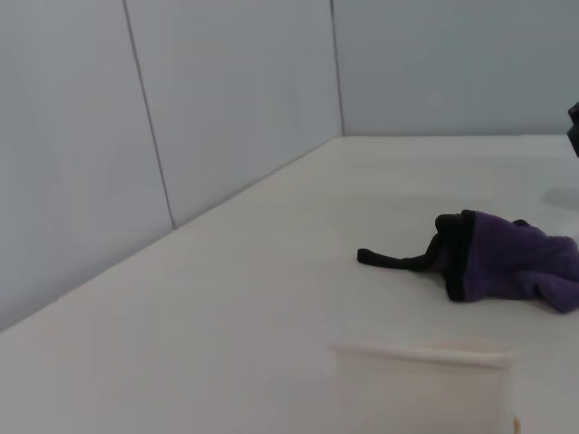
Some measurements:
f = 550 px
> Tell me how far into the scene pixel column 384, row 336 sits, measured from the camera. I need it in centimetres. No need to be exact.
35 centimetres
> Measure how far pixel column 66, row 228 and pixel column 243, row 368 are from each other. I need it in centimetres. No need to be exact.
22 centimetres
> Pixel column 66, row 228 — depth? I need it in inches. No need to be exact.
18 inches
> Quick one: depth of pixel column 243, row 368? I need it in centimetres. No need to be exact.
34 centimetres
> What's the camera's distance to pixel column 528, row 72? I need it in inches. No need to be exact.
29 inches
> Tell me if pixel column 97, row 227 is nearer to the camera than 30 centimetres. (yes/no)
no
